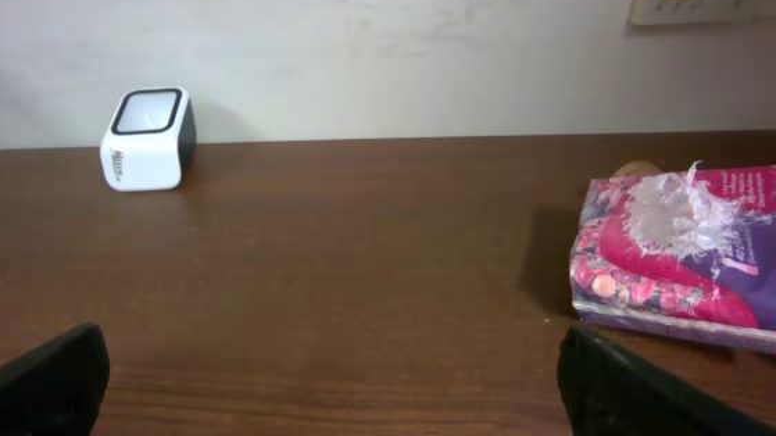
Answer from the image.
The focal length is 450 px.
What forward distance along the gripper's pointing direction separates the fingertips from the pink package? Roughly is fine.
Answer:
About 15cm, forward only.
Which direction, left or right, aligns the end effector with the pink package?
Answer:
Looks like right.
